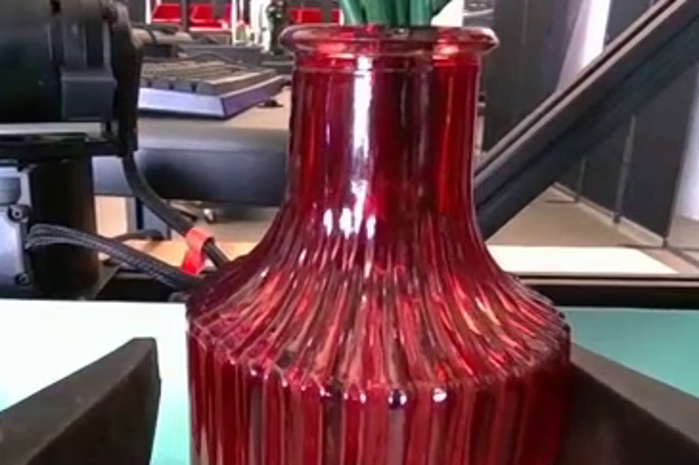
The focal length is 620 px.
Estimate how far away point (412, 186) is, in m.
0.083
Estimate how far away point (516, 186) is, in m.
0.230
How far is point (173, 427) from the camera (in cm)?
18.8
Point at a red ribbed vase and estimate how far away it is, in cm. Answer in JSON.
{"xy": [378, 347], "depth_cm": 7.8}
